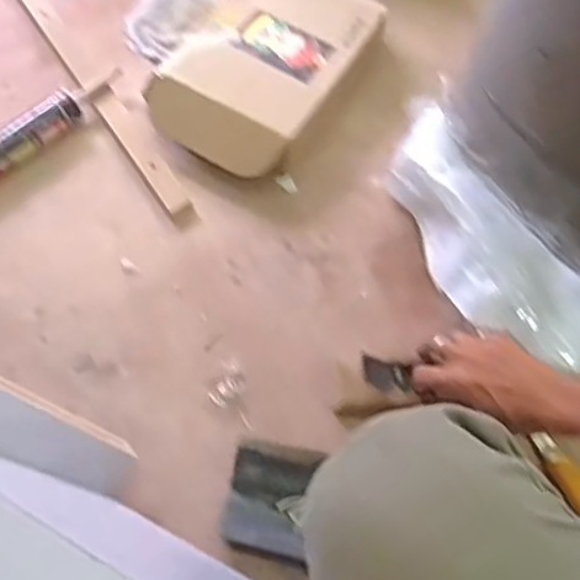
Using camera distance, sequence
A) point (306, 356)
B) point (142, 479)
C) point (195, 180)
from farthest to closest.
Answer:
point (195, 180) → point (306, 356) → point (142, 479)

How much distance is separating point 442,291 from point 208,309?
26.2 cm

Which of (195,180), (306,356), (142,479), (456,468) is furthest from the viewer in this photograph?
(195,180)

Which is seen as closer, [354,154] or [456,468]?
[456,468]

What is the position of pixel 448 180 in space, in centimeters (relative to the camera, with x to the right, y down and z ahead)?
(17.5, -12.3, 80.6)

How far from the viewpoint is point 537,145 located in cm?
76.1

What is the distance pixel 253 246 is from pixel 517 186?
0.32 m

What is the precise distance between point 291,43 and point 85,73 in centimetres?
29.4

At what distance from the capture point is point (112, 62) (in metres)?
0.97

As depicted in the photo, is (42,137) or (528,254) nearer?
(528,254)

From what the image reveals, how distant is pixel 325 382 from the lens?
0.81 meters

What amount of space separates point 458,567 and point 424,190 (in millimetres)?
564

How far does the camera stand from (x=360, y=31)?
37.68 inches

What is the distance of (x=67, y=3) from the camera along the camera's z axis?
103.2 cm

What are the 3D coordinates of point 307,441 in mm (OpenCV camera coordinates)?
(15, 148, 787)

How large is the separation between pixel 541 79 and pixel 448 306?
0.852 ft

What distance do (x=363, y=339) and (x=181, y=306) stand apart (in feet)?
0.69

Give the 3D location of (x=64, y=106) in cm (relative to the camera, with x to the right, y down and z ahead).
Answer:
(-29.6, -23.8, 90.1)

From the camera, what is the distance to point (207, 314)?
2.766 ft

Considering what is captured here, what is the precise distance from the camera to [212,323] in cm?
83.9

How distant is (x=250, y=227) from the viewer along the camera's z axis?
2.952ft

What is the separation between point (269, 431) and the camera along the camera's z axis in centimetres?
78.8

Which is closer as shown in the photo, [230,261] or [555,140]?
[555,140]
